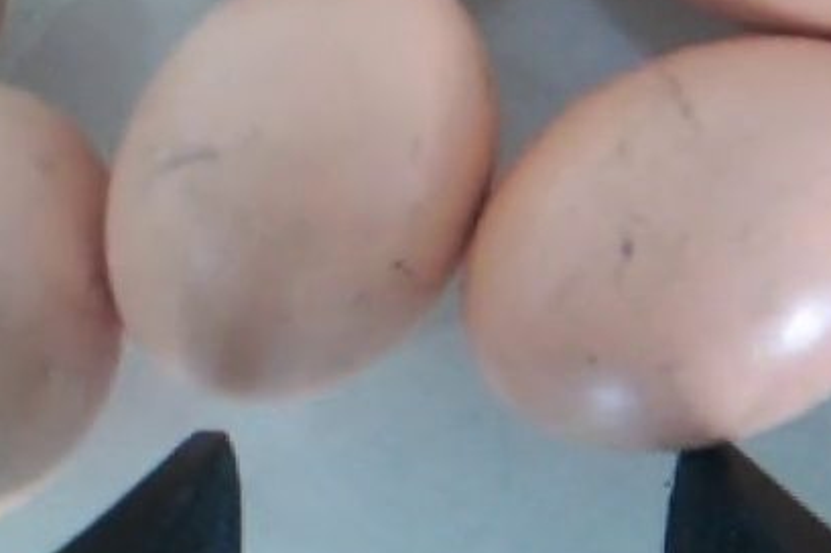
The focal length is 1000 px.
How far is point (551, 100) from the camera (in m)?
0.145
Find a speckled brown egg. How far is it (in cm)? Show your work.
Location: (718, 238)
Edge pixels: (628, 76), (797, 414)
Size in pixels = sqrt((797 - 628)**2 + (414 - 76)**2) = 378 px
Physical size ~ 3.9 cm
Distance = focal length * physical size / size in pixels = 1000 * 3.9 / 378 = 10.3 cm
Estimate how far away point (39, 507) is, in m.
0.161
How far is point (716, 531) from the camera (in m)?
0.102
